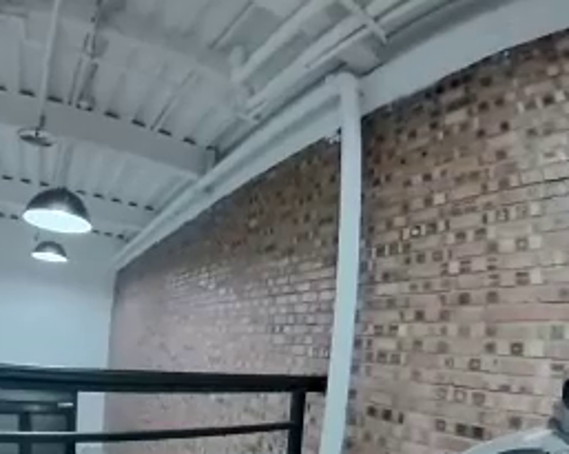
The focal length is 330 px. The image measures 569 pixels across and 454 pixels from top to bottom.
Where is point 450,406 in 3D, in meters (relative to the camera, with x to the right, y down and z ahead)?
(0.658, 0.629, 1.097)

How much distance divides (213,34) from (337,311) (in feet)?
6.223

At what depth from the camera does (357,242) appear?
1.558 meters

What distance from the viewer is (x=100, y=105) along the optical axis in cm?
276.2

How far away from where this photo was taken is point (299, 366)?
69.11 inches

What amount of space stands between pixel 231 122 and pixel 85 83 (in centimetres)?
126.9

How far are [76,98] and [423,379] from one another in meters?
3.186

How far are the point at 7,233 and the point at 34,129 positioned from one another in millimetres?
3891

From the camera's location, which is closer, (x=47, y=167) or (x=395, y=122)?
(x=395, y=122)

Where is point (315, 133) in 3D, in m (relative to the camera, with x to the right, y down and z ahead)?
(0.200, -0.599, 2.258)

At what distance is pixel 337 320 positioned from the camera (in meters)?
1.441

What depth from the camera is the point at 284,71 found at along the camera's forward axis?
1.984 metres

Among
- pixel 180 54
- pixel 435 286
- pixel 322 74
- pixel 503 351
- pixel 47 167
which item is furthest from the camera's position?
pixel 47 167

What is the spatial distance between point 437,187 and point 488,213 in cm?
26.9

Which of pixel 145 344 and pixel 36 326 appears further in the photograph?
pixel 36 326

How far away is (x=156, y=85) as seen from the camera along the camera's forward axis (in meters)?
2.620

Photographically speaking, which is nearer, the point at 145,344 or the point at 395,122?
the point at 395,122

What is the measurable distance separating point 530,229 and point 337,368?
0.928 metres

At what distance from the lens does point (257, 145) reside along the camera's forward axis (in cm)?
252.2

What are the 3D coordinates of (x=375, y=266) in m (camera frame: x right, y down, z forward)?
(0.433, 0.176, 1.603)

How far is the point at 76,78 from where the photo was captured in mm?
2414

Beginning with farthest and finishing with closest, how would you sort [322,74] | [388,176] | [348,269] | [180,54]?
1. [322,74]
2. [180,54]
3. [388,176]
4. [348,269]

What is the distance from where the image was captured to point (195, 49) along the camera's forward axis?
85.61 inches
